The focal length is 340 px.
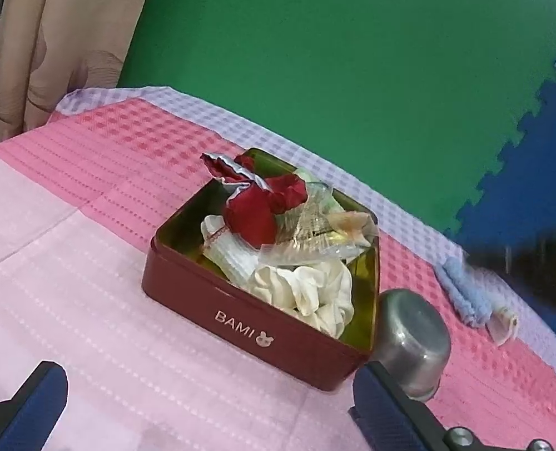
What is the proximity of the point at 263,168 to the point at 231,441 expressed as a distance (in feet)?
0.97

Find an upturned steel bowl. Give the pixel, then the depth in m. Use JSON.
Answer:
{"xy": [413, 341], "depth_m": 0.268}

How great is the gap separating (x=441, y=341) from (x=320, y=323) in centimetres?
13.9

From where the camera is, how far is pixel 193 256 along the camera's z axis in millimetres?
278

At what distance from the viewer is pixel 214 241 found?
0.26 m

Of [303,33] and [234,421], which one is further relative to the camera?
[303,33]

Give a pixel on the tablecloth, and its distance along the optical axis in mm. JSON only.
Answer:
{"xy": [46, 277], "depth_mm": 201}

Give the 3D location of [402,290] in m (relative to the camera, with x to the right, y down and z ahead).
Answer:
(0.125, 0.060, 0.320)

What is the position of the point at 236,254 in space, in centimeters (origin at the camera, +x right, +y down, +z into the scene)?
(-3.2, 2.2, 25.9)

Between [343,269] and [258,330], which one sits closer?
[258,330]

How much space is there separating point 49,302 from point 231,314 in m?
0.12

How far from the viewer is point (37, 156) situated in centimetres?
29.9

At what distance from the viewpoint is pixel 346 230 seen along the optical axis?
0.34m

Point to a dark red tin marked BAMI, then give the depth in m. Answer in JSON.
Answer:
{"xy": [247, 327], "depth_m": 0.221}

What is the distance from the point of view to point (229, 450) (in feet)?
0.56

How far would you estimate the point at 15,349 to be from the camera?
0.15 m

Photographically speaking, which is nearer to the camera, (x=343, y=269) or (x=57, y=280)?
(x=57, y=280)

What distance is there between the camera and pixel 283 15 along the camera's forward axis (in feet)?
1.77

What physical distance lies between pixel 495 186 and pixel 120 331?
0.65 m

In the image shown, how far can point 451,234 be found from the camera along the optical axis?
62.5 cm
